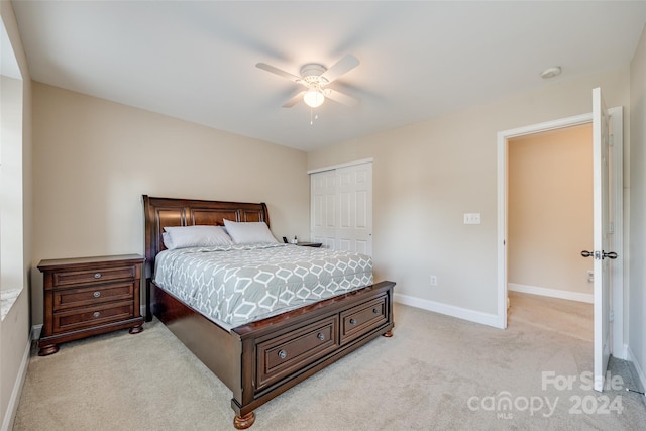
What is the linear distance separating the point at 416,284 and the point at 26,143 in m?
4.27

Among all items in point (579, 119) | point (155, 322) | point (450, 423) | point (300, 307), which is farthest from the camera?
point (155, 322)

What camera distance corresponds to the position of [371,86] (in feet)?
8.86

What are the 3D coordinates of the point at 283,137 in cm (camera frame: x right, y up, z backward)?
(-65, 126, -440)

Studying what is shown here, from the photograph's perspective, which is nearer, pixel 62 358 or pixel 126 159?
pixel 62 358

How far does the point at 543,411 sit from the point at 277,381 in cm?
168

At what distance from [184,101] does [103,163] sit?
1.14 metres

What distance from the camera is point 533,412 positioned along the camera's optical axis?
168cm

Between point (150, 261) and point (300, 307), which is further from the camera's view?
point (150, 261)

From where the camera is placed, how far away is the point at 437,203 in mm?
3480

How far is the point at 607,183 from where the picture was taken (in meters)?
2.14

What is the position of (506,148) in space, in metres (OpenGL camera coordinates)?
(2.03, 0.74, -3.00)

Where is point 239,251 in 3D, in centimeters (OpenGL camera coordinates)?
(-95, -41, -309)

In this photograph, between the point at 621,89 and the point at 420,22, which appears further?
the point at 621,89

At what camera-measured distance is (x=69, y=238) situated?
2824 mm

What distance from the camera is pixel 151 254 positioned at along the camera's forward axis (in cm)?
319

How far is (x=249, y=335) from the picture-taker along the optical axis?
1601mm

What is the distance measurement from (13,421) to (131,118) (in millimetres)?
2924

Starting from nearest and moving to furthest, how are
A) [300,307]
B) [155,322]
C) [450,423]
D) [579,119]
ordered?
[450,423] → [300,307] → [579,119] → [155,322]

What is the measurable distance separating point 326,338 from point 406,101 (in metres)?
2.58

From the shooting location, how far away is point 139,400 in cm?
177

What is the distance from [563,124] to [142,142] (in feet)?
15.0

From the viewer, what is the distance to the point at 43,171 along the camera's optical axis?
2707 mm
